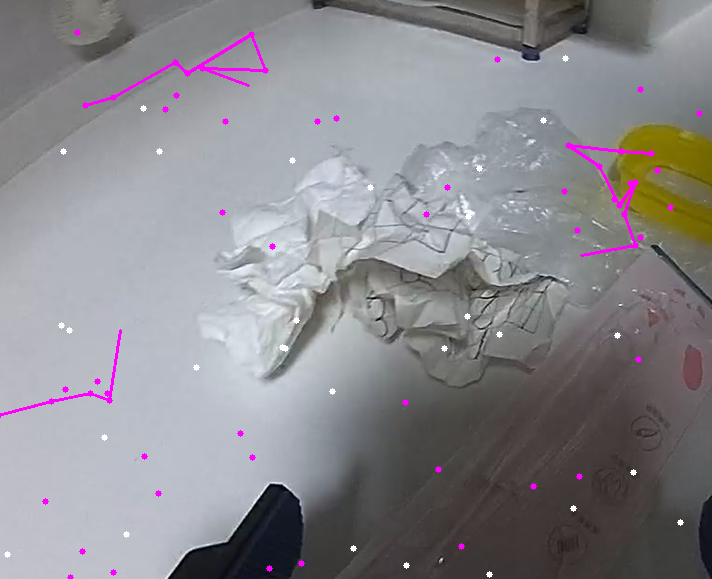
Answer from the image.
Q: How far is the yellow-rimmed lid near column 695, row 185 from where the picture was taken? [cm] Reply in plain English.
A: Looks like 24 centimeters.
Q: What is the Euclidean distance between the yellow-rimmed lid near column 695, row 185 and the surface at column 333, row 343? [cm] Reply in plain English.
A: Straight line: 19 centimeters.
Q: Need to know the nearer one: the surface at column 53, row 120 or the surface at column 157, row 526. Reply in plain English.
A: Closer: the surface at column 157, row 526
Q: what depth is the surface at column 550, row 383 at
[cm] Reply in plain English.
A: Depth: 18 centimeters.
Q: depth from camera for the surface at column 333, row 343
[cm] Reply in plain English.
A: 20 centimeters, roughly.
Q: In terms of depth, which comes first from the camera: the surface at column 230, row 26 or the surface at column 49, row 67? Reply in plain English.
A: The nearer one is the surface at column 49, row 67.
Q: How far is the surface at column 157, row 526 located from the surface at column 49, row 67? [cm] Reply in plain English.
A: It comes to 31 centimeters.
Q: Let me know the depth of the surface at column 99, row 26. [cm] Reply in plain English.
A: Close to 33 centimeters.
